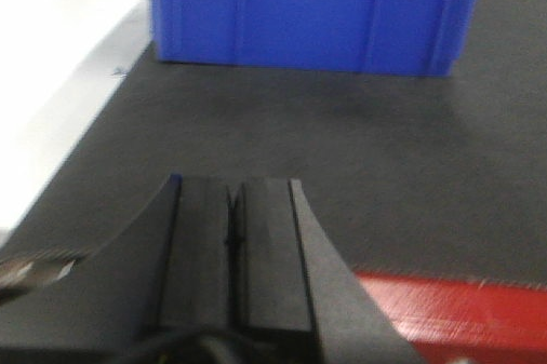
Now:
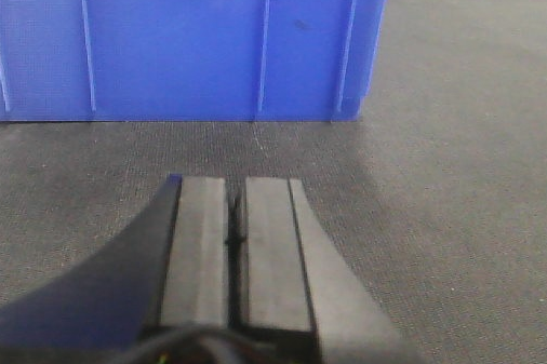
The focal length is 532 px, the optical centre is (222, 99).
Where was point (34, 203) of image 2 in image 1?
[205, 109]
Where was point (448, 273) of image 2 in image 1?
[515, 173]
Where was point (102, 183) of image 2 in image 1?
[250, 102]
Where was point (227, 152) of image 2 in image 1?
[341, 91]
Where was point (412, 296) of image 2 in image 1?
[485, 182]
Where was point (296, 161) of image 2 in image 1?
[397, 100]
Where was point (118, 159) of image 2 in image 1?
[259, 89]
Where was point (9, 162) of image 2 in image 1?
[181, 85]
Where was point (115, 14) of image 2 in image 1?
out of view
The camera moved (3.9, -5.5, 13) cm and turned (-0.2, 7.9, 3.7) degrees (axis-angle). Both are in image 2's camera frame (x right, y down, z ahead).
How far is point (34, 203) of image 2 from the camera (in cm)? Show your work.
Same point in image 1: (205, 109)
Lens distortion: small
Without the rotation = (205, 109) rotated by (0.2, -7.9, -3.7) degrees = (131, 111)
Disparity in x = 131 − 34 = 97 px
Pixels from centre = 131 − 222 = -91 px
Depth = (focal length × move right − pixels from centre × move ahead) / disparity = (532 × 3.9 − (-91) × 13) / 97 = (2074.8 − (-1183)) / 97 = 3257.8 / 97 = 33.6 cm
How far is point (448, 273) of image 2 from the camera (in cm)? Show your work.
Same point in image 1: (515, 173)
Lens distortion: small
Without the rotation = (515, 173) rotated by (0.2, -7.9, -3.7) degrees = (429, 151)
Disparity in y = 151 − 273 = -122 px
Pixels from centre = 151 − 99 = 52 px
Depth = (focal length × move down − pixels from centre × move ahead) / disparity = (532 × (-5.5) − 52 × 13) / (-122) = (-2926 − 676) / (-122) = -3602 / (-122) = 29.5 cm
